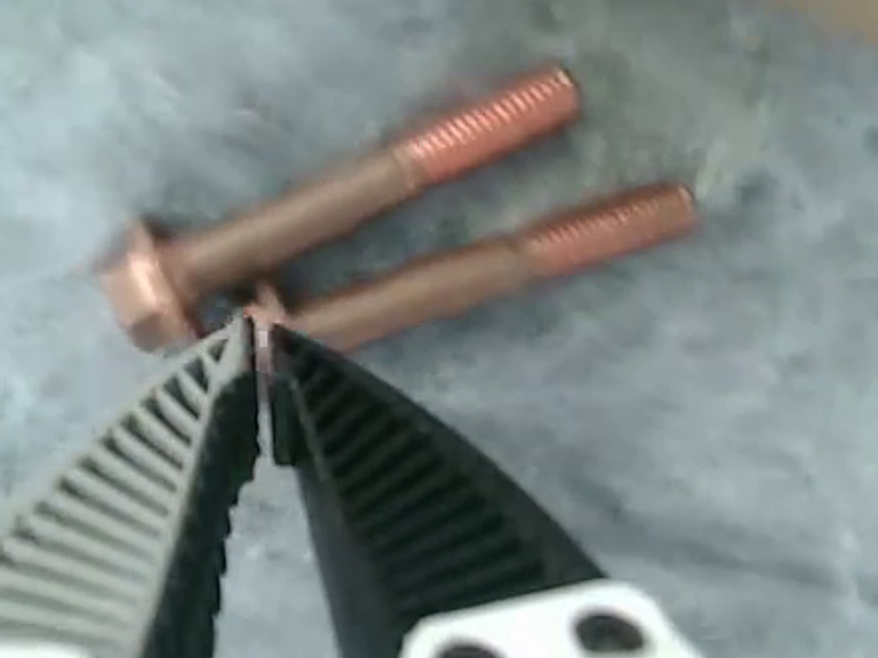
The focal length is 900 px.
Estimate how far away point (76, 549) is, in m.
0.086
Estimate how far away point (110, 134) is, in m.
0.133
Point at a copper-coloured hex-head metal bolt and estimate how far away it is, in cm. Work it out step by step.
Pixel: (158, 282)
Endpoints: (112, 301), (567, 124)
Span in the image = sqrt((567 - 112)^2 + (301 - 124)^2) = 488 px
True span: about 7.3 cm
Distance from the camera = focal length * true span / span in the image = 900 * 7.3 / 488 = 13.5 cm
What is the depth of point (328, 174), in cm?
13.3
